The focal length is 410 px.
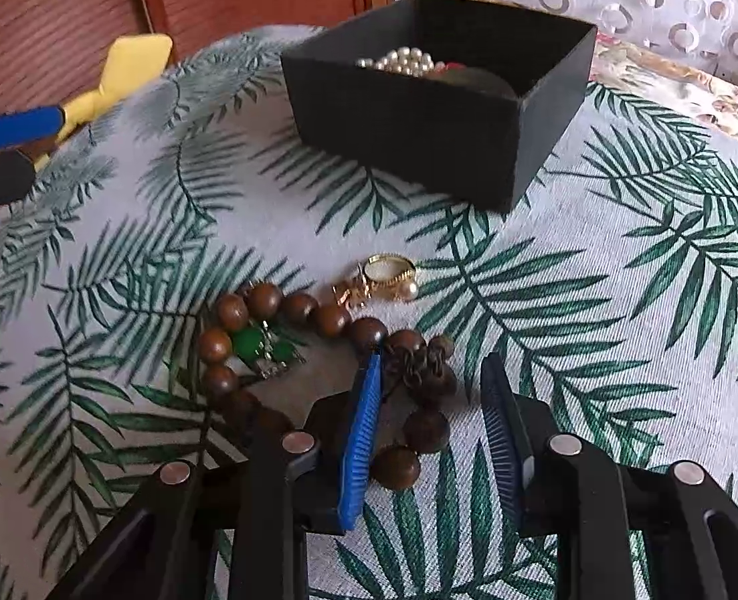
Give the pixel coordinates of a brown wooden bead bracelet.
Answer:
(314,315)

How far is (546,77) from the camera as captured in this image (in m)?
0.130

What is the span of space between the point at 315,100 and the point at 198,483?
176mm

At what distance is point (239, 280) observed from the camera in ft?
0.556

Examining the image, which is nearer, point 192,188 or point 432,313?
point 432,313

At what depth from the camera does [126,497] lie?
12.0cm

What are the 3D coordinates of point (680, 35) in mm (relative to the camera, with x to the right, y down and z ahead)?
(1339, -1159, 1138)

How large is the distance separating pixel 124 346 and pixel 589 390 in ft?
0.604

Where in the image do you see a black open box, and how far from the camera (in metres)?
(434, 107), 0.146 metres

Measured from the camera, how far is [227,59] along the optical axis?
342mm

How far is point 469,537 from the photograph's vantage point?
0.333 feet

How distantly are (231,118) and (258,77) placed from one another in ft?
0.216

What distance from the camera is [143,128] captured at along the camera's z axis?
0.281 metres

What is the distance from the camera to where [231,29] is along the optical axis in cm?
83.2

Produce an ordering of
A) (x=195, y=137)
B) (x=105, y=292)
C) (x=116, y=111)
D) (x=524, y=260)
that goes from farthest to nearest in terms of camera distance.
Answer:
1. (x=116, y=111)
2. (x=195, y=137)
3. (x=105, y=292)
4. (x=524, y=260)

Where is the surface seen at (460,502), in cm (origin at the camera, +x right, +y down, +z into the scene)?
(2.5, 6.0, 10.8)

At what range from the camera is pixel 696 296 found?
12.8 cm

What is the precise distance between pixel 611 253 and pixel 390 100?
11.3cm

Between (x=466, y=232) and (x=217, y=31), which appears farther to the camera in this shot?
(x=217, y=31)

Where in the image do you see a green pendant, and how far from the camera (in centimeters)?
(253,345), 14.2 centimeters
